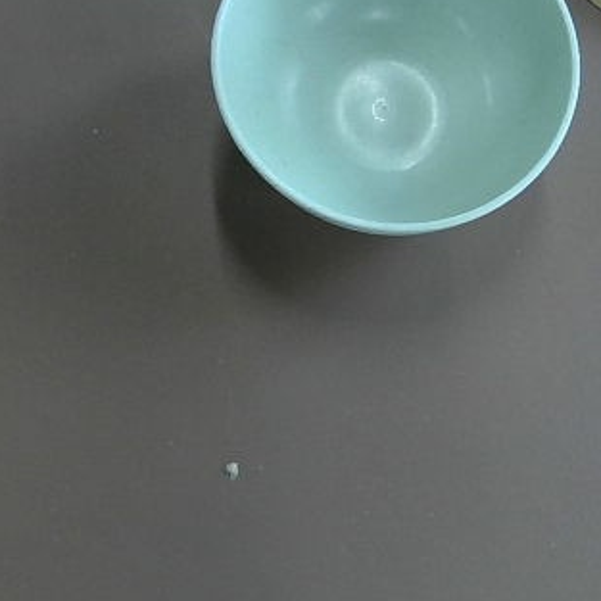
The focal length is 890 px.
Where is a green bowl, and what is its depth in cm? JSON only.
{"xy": [398, 48], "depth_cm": 36.7}
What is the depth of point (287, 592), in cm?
32.2
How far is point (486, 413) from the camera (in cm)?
34.4
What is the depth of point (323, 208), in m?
0.303
